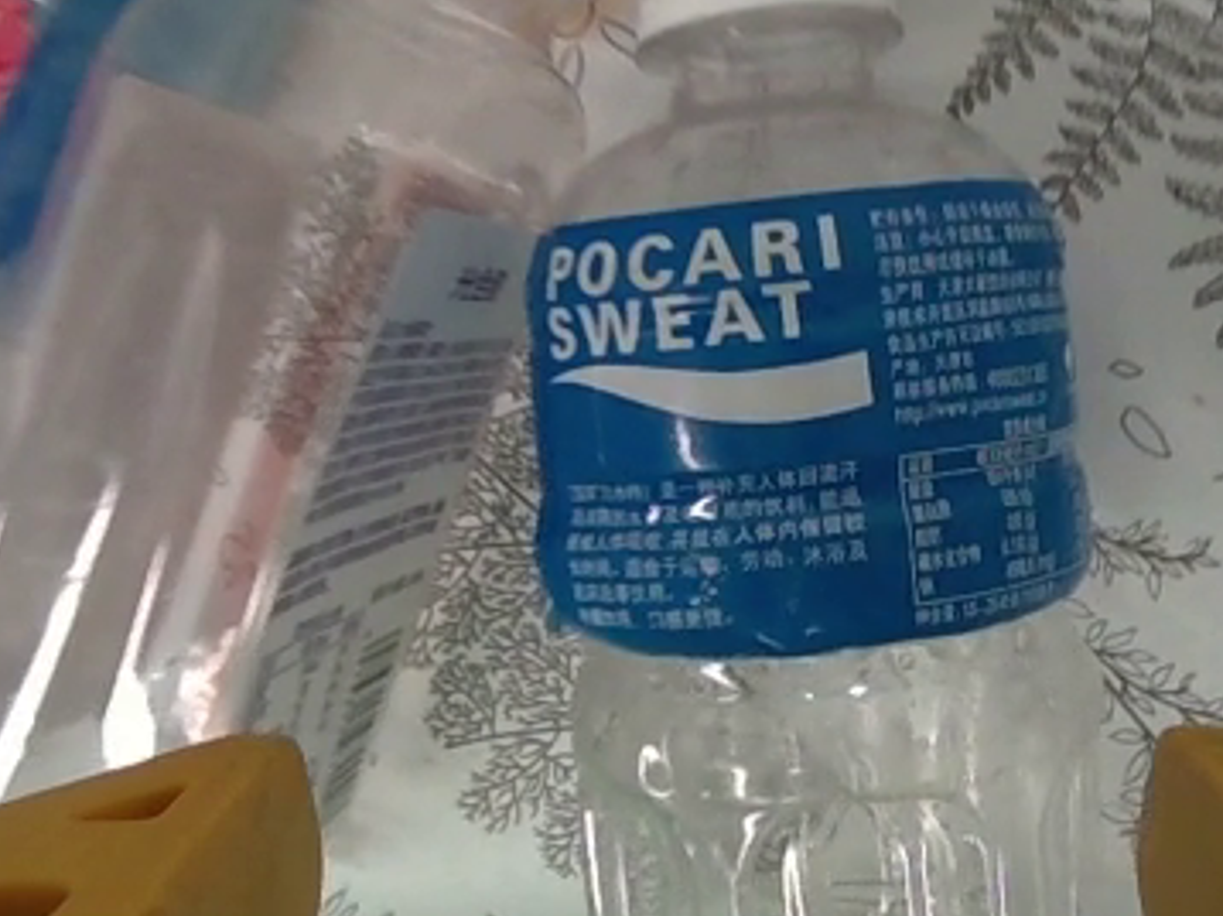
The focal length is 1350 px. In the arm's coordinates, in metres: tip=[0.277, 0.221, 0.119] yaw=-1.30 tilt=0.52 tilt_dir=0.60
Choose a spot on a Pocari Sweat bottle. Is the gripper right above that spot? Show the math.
Pocari Sweat bottle: pixel (811, 548)
Going straight down, the gripper lands at: (800, 668)
Offset right in the image ≈ 0.001 m
Offset up in the image ≈ 0.012 m
Image right, in the arm's axes = (cos(yaw), sin(yaw)) = (cos(-1.30), sin(-1.30)) = (0.267, -0.964)
Image up, in the arm's axes = (-sin(yaw), cos(yaw)) = (0.964, 0.267)
Move = offset right × image right + offset up × image up = 0.001 × (0.267, -0.964) + 0.012 × (0.964, 0.267) = (0.012, 0.002) m
New position = tip + move = (0.277, 0.221) + (0.012, 0.002) = (0.289, 0.223) m
Distance to move = √(0.012² + 0.002²) = 0.012 m
Lined up (within 0.02 m)? 0.012 < 0.02, so yes
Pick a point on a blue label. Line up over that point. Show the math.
Blue label: pixel (804, 398)
Going straight down, the gripper lands at: (800, 668)
Offset right in the image ≈ 0.001 m
Offset up in the image ≈ 0.027 m
Image right, in the arm's axes = (cos(yaw), sin(yaw)) = (cos(-1.30), sin(-1.30)) = (0.267, -0.964)
Image up, in the arm's axes = (-sin(yaw), cos(yaw)) = (0.964, 0.267)
Move = offset right × image right + offset up × image up = 0.001 × (0.267, -0.964) + 0.027 × (0.964, 0.267) = (0.026, 0.006) m
New position = tip + move = (0.277, 0.221) + (0.026, 0.006) = (0.303, 0.227) m
Distance to move = √(0.026² + 0.006²) = 0.027 m
Lined up to begin with (within 0.02 m)? 0.027 ≥ 0.02, so no
